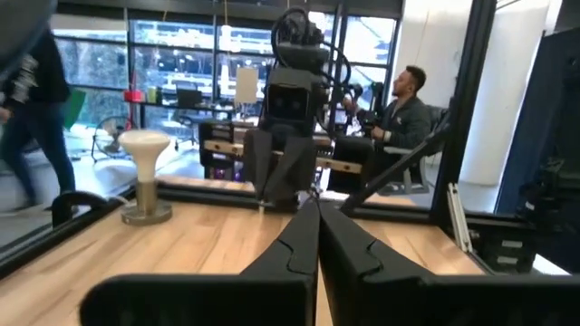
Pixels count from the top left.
The distance between the lens and the point at (251,84) is 219.0 centimetres.
Of the point at (379,237) and the point at (312,77), the more remote from the camera is the point at (379,237).
Weighing the point at (460,104) against the point at (96,249) for camera distance, the nearer is the point at (96,249).
